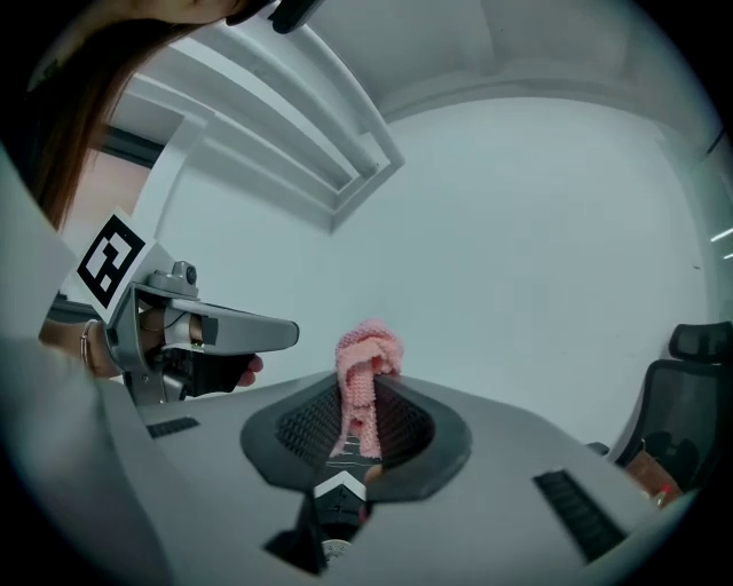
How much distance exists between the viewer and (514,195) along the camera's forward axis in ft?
1.890

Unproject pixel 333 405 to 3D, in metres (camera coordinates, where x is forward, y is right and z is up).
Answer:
(0.087, -0.017, -0.067)

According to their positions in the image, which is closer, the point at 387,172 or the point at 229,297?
the point at 229,297

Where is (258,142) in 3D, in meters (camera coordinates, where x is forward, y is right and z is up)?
(0.715, -0.601, 0.833)

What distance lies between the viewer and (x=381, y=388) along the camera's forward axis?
8.6cm

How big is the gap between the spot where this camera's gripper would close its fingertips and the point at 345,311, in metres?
0.923

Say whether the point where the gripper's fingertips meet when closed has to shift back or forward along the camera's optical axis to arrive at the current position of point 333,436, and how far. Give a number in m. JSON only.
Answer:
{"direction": "back", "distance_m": 0.022}

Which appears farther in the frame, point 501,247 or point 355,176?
point 355,176

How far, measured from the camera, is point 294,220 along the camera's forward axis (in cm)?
96.4

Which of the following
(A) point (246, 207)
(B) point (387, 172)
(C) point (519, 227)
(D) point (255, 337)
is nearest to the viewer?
(D) point (255, 337)

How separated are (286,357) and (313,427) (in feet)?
3.203

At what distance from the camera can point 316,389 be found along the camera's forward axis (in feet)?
0.258

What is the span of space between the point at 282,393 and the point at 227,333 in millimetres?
67

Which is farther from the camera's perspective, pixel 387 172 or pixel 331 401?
pixel 387 172

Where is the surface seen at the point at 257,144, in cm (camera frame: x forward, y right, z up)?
(71.3, -60.3, 81.4)

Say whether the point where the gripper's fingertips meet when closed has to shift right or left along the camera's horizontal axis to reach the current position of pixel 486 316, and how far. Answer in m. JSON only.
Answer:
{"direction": "right", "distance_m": 0.506}

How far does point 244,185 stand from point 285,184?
0.262m

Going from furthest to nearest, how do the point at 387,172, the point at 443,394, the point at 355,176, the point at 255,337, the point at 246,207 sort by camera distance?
1. the point at 355,176
2. the point at 387,172
3. the point at 246,207
4. the point at 255,337
5. the point at 443,394

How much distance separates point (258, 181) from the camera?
758mm

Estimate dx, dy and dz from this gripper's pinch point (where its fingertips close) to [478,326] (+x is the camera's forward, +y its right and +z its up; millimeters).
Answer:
(523, 478, -105)

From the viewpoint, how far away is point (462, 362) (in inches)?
25.26

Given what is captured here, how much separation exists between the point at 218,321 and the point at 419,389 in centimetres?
13.1

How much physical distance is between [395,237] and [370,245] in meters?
0.160

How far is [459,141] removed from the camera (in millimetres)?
732

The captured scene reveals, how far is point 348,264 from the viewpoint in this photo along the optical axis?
106.1 centimetres

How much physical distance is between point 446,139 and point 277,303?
1.364 metres

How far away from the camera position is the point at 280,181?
0.864 meters
